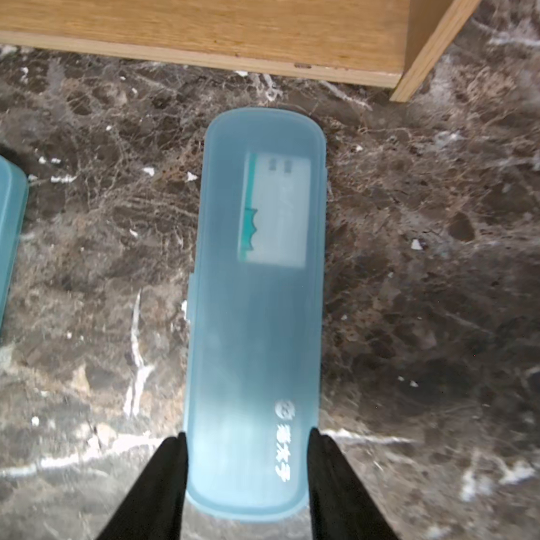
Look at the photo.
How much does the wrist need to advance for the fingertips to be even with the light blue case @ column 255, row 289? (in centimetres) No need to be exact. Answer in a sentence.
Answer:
The gripper's remaining advance to be level with the light blue case @ column 255, row 289 is 10 centimetres.
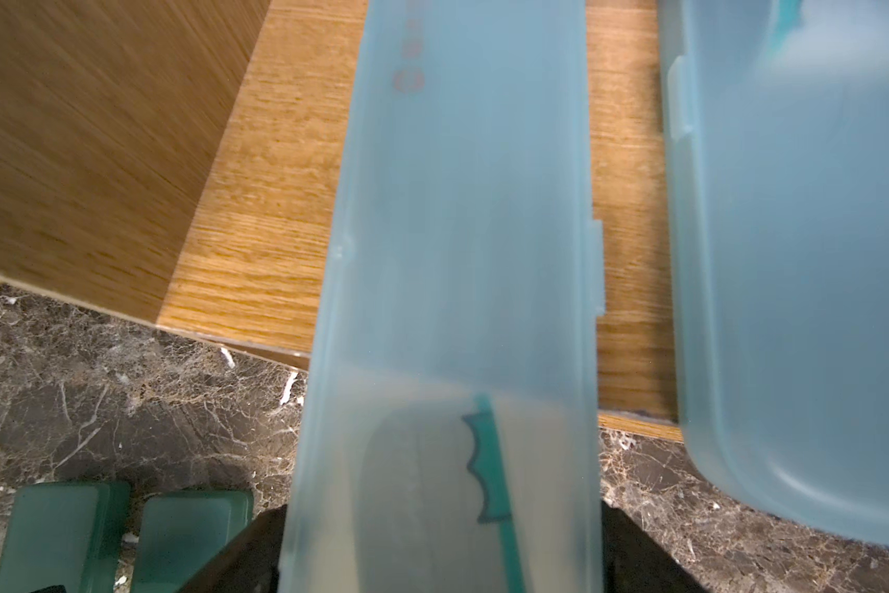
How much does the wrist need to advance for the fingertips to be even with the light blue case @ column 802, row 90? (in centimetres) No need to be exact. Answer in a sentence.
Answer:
The gripper's remaining advance to be level with the light blue case @ column 802, row 90 is 5 centimetres.
